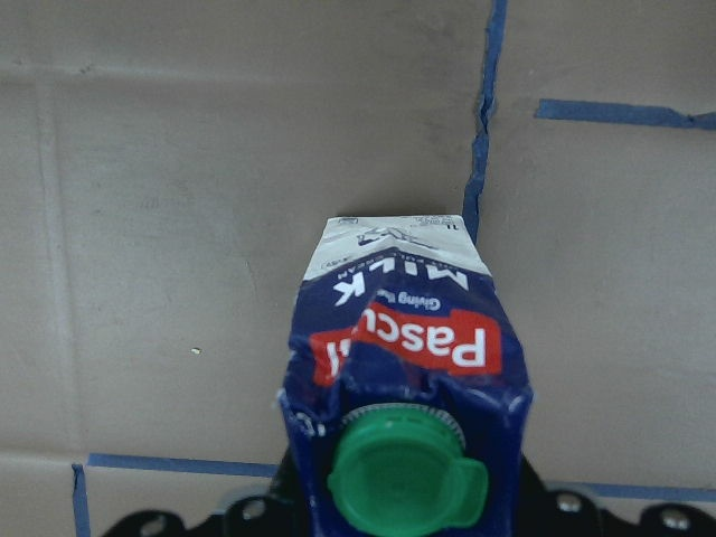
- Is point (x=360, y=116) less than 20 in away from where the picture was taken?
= Yep
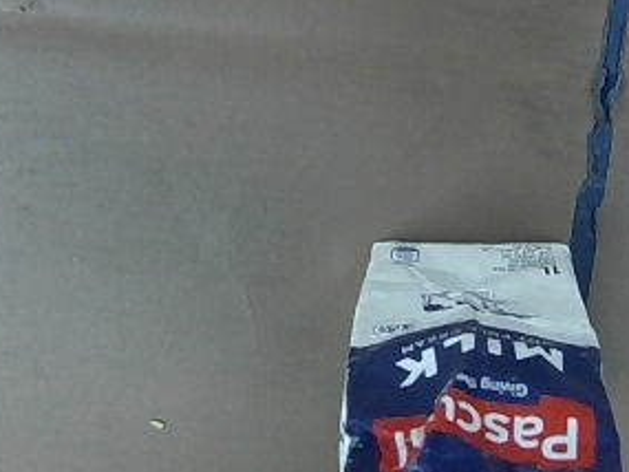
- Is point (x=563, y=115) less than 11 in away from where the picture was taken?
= Nope
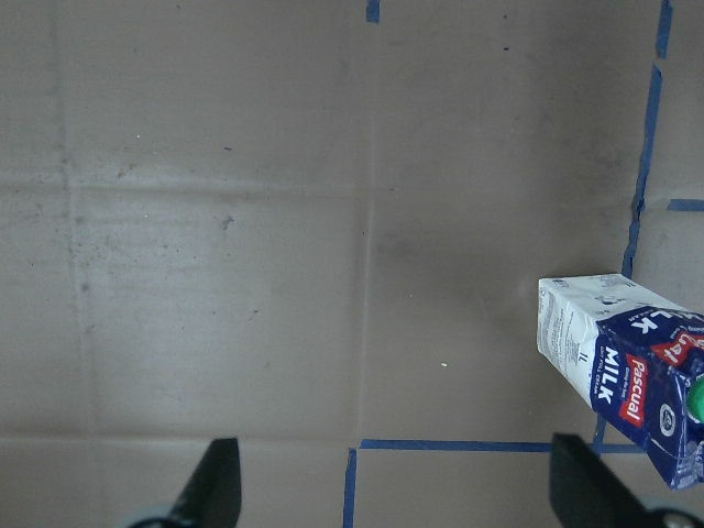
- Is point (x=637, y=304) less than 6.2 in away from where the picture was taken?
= Nope
